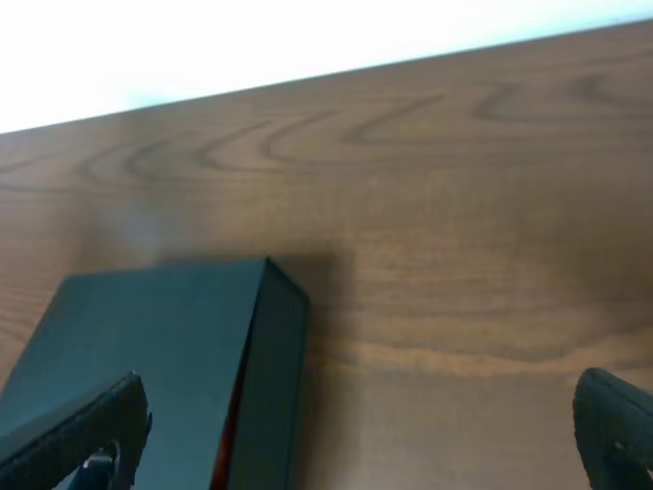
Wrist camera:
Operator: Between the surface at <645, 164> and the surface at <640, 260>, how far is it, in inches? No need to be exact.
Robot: My estimate is 3 inches.
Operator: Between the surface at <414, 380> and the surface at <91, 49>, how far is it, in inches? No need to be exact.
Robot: My estimate is 23 inches.
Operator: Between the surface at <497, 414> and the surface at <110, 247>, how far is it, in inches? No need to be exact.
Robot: My estimate is 18 inches.
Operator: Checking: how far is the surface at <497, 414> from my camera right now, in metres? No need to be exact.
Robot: It's roughly 0.30 metres from the lens.
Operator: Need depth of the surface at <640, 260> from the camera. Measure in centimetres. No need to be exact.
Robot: About 31 centimetres.
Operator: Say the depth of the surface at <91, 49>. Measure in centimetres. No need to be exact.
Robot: About 60 centimetres from the camera.
